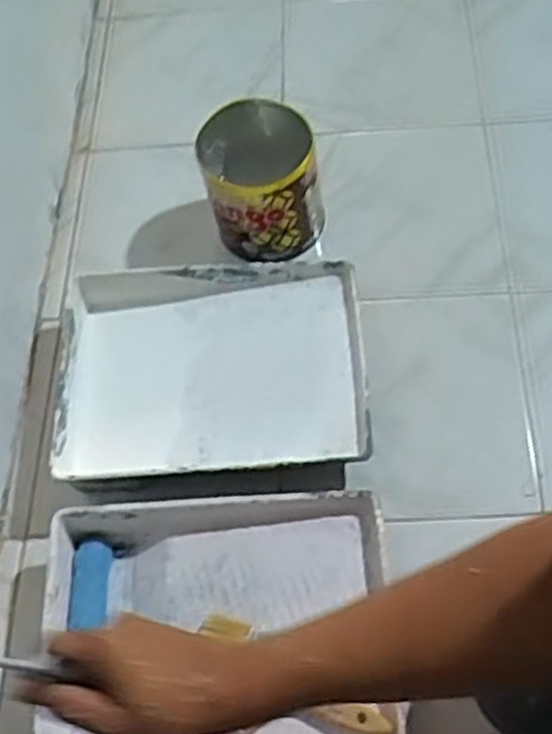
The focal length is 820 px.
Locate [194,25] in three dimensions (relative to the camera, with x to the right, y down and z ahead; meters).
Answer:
(-0.148, -0.625, 1.506)

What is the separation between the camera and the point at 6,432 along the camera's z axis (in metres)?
1.075

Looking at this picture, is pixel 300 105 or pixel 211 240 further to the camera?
pixel 300 105

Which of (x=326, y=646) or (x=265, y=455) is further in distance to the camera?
(x=265, y=455)

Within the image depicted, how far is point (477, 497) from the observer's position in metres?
0.973

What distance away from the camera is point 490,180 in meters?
1.241

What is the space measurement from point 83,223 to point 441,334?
617 mm

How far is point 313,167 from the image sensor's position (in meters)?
1.098

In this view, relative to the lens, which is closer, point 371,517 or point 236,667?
point 236,667

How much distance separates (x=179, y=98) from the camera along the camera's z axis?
1.538 meters

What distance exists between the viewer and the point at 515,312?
1.095m

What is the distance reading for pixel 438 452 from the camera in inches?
39.93

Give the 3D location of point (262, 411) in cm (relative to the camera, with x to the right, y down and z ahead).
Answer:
(-1.7, 5.6, 103.7)

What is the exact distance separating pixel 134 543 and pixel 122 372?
0.224 metres

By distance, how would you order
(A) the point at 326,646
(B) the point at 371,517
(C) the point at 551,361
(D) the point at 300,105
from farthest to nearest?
1. (D) the point at 300,105
2. (C) the point at 551,361
3. (B) the point at 371,517
4. (A) the point at 326,646

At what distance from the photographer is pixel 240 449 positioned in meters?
1.020

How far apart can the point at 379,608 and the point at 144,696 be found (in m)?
0.166

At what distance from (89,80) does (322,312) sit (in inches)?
27.21

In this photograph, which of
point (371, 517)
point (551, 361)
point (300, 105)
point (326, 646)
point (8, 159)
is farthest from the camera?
point (300, 105)

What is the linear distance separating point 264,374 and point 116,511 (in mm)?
259

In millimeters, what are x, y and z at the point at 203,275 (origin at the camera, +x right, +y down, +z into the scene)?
(-97, -124, 1117)

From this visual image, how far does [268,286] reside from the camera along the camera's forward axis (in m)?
1.114

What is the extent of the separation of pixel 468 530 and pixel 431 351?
0.252 meters
